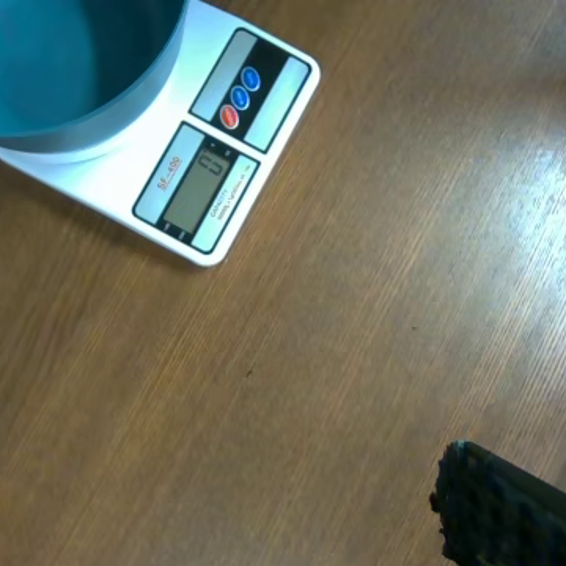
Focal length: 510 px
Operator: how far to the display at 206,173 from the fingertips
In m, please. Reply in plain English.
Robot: Straight-line range from the fingertips to the display at 206,173: 0.244 m.
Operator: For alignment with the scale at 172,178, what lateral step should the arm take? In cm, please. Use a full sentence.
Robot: The arm's lateral step to align the jaws with the scale at 172,178 is 2.3 cm left.
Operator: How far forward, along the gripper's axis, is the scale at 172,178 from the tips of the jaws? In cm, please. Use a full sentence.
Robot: The remaining forward travel before the fingers are even with the scale at 172,178 is 24.1 cm.
